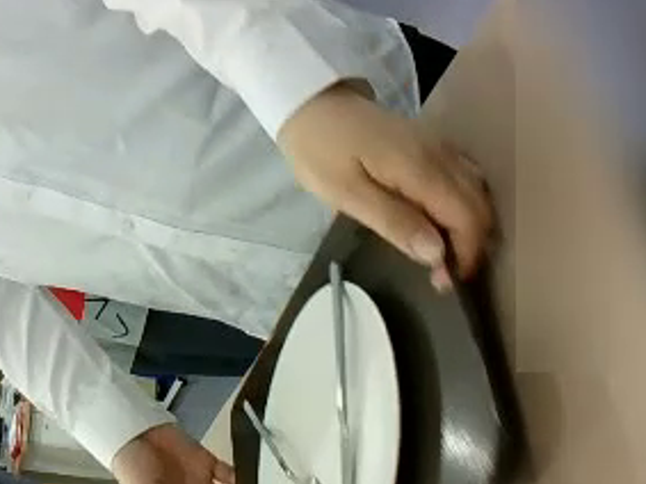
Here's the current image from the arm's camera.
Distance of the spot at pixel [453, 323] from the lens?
Roughly 49.7 cm.
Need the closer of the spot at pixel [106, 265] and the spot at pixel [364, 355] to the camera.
The spot at pixel [364, 355].
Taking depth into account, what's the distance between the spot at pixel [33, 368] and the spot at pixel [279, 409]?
Roughly 24.6 cm.
